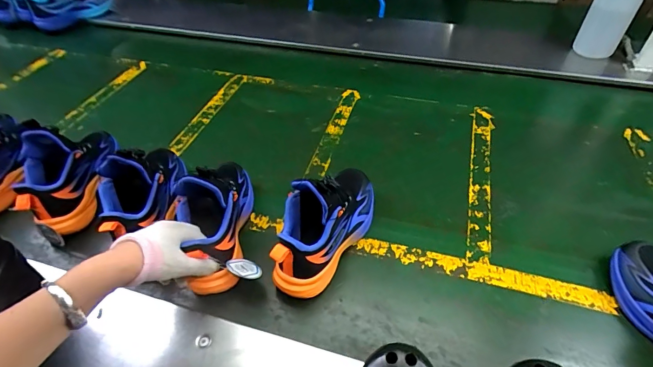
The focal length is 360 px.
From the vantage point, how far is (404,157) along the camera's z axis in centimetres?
72.3

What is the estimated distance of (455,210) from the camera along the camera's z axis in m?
0.621

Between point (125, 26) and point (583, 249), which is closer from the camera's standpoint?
point (583, 249)

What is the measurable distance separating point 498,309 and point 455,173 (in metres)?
0.266

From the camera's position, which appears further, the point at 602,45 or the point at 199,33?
the point at 199,33

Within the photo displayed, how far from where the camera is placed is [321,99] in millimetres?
870

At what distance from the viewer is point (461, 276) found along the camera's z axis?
1.756 ft

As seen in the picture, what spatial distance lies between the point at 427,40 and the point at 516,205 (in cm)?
77.2

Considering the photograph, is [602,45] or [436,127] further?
[602,45]

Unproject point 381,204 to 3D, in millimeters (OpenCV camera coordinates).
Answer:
(99, 37, 650)

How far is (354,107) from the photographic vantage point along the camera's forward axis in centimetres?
85.1

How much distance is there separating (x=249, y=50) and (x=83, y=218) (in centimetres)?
72.7

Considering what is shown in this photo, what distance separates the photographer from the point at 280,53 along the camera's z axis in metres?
1.104

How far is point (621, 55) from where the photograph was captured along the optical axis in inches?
38.28

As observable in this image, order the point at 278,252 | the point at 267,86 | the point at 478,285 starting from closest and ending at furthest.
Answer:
the point at 278,252 → the point at 478,285 → the point at 267,86

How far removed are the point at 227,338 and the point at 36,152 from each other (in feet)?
1.488

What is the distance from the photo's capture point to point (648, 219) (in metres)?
0.610

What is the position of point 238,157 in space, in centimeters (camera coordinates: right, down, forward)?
(-18.8, -5.5, 78.0)

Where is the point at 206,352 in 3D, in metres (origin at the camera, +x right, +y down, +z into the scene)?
(-0.148, 0.209, 0.448)

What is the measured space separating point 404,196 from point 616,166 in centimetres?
43.8

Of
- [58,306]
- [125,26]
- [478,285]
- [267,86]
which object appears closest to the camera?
[58,306]

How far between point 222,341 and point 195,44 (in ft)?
3.413

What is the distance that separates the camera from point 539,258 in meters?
0.552
